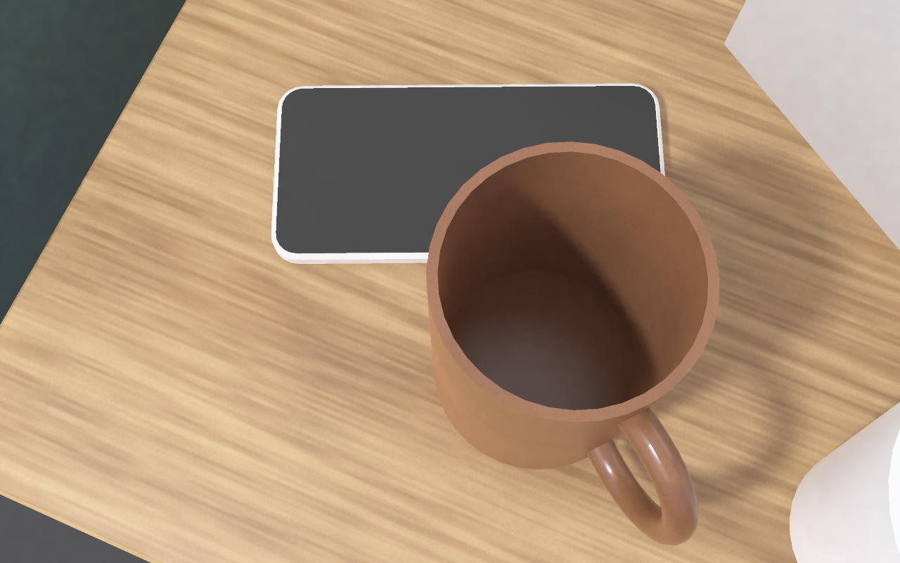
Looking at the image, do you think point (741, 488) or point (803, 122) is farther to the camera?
point (803, 122)

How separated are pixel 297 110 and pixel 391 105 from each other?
0.122 ft

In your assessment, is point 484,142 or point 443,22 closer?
point 484,142

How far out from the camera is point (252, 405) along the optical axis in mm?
354

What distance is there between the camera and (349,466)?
34.7cm

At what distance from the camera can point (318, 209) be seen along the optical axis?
0.368 m

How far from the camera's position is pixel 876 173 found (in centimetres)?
35.8

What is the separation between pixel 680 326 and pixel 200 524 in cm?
18.3

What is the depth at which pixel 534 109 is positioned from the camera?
0.380 metres

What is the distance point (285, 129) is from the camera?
37.8 cm

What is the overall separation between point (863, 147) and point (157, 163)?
0.891 feet

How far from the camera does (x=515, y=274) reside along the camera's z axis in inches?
14.35

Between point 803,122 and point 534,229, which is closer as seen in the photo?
point 534,229

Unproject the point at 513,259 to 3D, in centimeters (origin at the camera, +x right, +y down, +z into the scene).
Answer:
(2.3, -0.8, 34.7)

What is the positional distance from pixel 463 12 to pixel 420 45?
2.4cm

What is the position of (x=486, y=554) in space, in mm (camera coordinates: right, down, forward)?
(13, 96, 338)

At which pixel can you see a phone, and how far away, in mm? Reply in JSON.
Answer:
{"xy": [419, 153], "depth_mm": 375}

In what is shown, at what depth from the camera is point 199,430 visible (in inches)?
13.82
